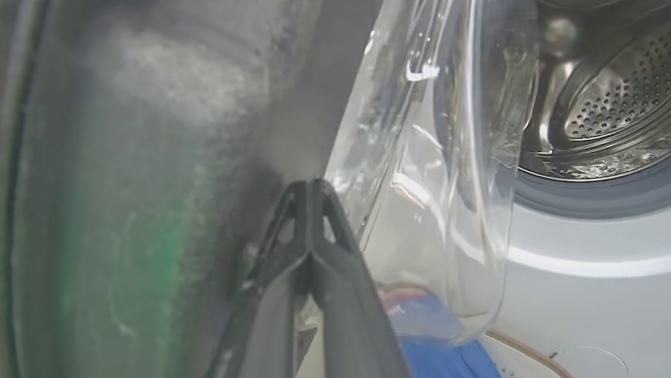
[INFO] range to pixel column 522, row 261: 58.4 centimetres
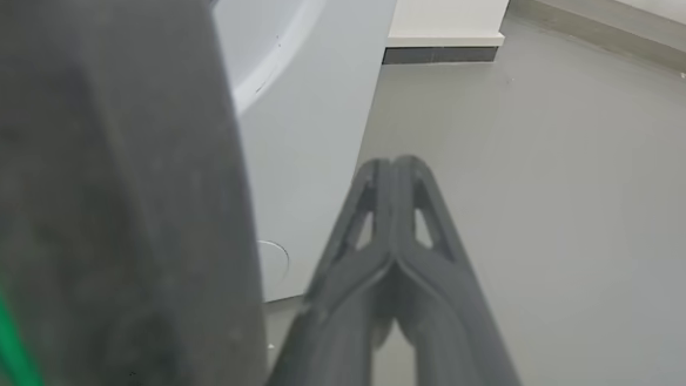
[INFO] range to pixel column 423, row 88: 120.9 centimetres
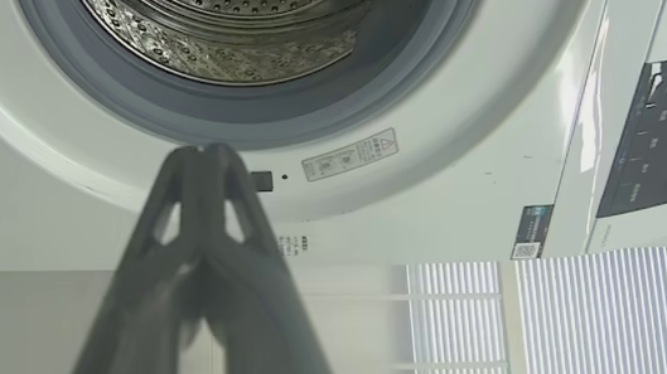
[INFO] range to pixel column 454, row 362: 180.4 centimetres
